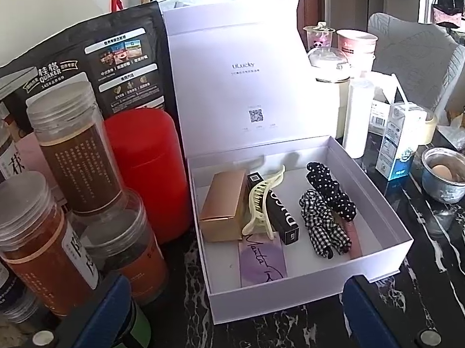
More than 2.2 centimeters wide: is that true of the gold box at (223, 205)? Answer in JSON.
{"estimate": true}
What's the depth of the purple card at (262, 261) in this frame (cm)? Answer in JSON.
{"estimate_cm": 32.2}
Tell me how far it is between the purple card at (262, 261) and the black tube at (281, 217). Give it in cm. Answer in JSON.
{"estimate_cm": 6.4}
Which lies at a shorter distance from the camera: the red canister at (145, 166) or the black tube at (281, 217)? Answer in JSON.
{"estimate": "red canister"}
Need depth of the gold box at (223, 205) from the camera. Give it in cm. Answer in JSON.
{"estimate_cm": 35.1}
